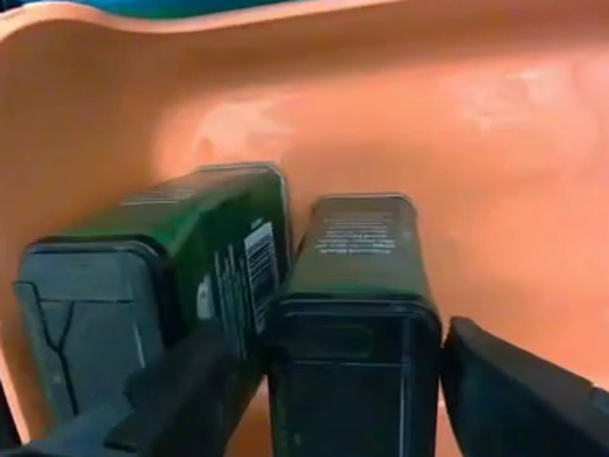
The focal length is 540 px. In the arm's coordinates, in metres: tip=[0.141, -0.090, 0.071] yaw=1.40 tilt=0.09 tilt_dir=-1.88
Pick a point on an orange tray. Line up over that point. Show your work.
Orange tray: pixel (565, 98)
Where the gripper would land: (335, 347)
Error right in the picture ≈ 0.063 m
Error up in the picture ≈ 0.045 m
Picture right, in the arm's axes = (cos(yaw), sin(yaw)) = (cos(1.40), sin(1.40)) = (0.170, 0.985)
Picture up, in the arm's axes = (-sin(yaw), cos(yaw)) = (-0.985, 0.170)
Move = error right · picture right + error up · picture up = 0.063 · (0.170, 0.985) + 0.045 · (-0.985, 0.170) = (-0.034, 0.070) m
New position = tip + move = (0.141, -0.090) + (-0.034, 0.070) = (0.107, -0.020) m
Length of the move = √((-0.034)² + 0.070²) = 0.078 m
Already lined up (within 0.02 m)? 0.078 ≥ 0.02, so no
